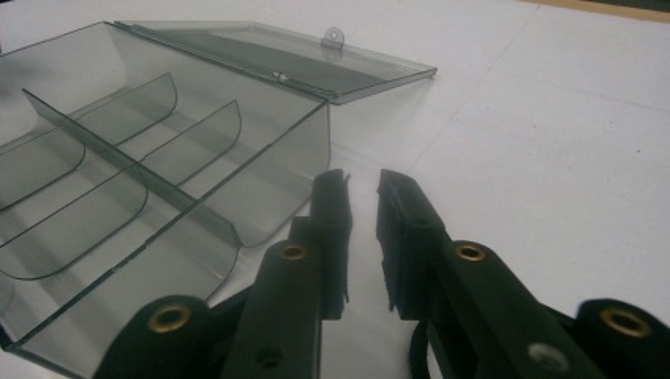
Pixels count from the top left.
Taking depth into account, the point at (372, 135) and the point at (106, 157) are 14.1 cm apart.
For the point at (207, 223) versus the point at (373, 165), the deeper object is the point at (373, 165).
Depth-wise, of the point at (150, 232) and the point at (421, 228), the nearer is the point at (421, 228).
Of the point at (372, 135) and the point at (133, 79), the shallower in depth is the point at (372, 135).
